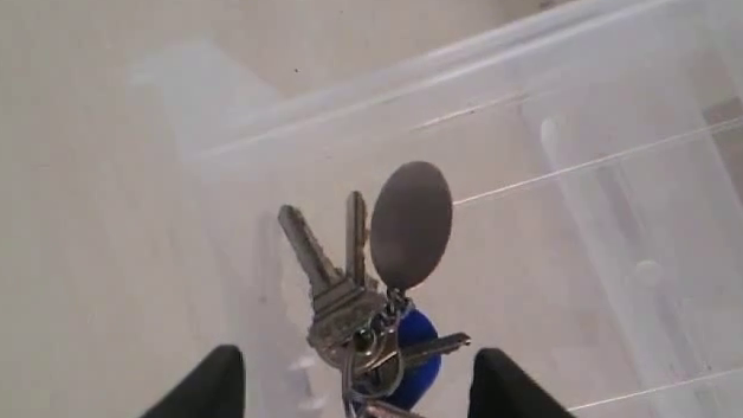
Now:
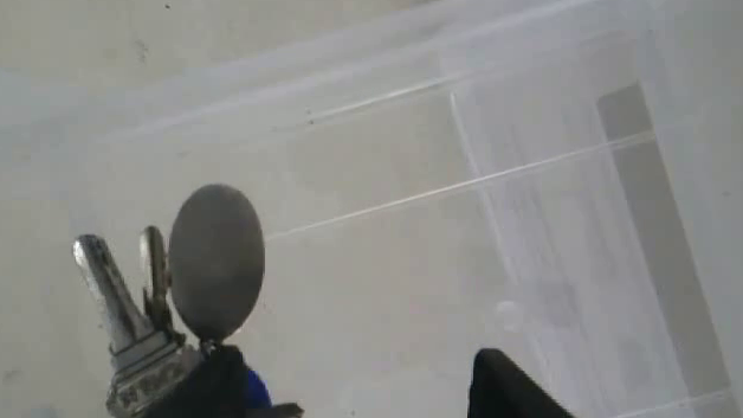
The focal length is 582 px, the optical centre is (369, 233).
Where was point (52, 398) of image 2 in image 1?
hidden
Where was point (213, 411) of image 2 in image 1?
on the gripper
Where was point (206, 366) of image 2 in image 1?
on the gripper
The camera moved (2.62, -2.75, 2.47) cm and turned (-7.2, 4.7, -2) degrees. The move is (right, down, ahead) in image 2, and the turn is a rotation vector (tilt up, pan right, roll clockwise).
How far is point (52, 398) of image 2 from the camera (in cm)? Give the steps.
Match in image 1: hidden, so can't triangulate
Estimated depth ≈ 26.3 cm
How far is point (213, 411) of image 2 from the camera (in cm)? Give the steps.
Match in image 1: it moves with the camera, so can't triangulate
Estimated depth ≈ 9.3 cm
